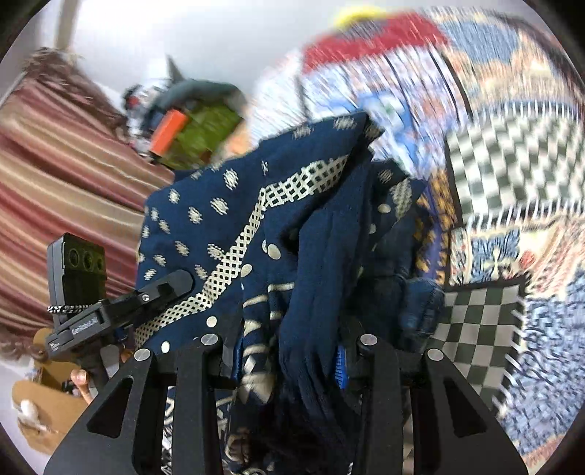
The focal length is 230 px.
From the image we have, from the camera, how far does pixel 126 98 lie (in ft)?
3.87

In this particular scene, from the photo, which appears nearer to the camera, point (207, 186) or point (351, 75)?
point (207, 186)

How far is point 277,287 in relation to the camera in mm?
107

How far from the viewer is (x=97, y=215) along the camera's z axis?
1.13m

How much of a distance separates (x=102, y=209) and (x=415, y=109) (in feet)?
5.55

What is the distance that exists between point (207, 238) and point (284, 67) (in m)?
0.31

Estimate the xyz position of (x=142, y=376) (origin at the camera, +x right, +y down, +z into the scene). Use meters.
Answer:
(-0.048, 0.045, 0.054)

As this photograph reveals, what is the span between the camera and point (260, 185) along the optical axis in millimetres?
130

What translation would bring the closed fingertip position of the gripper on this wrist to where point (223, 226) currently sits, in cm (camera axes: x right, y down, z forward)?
(-4.3, -4.7, 2.1)

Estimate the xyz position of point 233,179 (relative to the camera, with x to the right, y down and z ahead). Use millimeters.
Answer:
(-32, -39, 136)

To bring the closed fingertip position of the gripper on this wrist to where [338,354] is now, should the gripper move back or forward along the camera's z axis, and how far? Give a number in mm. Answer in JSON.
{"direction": "back", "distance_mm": 50}

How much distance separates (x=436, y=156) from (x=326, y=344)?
0.19m

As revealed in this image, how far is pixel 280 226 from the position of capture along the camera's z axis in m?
0.11

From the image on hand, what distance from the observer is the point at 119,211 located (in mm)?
1238

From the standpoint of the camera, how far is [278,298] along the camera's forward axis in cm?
10.4

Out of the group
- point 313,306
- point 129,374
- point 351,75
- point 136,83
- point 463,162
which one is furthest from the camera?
point 136,83

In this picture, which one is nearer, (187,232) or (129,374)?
(129,374)

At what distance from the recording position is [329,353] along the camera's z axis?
80 mm

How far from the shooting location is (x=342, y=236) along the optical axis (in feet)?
0.31

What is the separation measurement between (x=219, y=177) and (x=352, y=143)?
85mm

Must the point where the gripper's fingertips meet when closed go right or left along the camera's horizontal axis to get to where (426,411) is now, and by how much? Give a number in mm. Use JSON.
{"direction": "right", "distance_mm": 44}

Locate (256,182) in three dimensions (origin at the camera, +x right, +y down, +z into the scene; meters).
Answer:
(-0.018, -0.035, 0.131)

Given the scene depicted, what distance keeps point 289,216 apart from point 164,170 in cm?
162.4

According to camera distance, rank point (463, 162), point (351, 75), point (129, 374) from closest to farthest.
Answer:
point (129, 374), point (463, 162), point (351, 75)

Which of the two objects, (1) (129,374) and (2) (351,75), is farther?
(2) (351,75)

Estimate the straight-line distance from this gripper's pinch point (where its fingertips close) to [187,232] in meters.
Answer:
0.09

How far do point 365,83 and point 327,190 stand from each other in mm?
226
